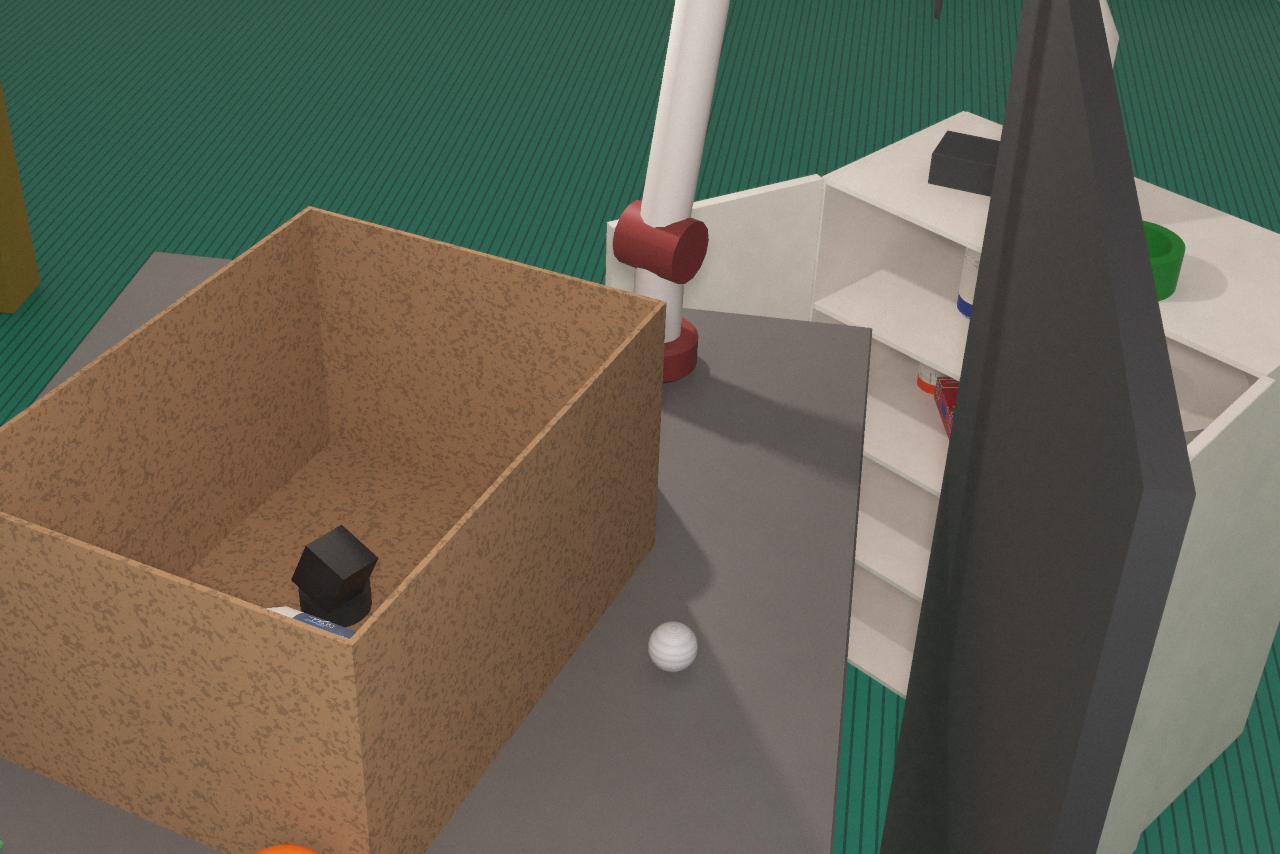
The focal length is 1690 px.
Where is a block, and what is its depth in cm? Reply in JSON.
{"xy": [334, 568], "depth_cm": 117.6}
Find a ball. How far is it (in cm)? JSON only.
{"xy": [672, 646], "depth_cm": 117.4}
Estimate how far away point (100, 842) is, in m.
1.05
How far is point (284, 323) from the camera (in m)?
1.29
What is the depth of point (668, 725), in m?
1.15
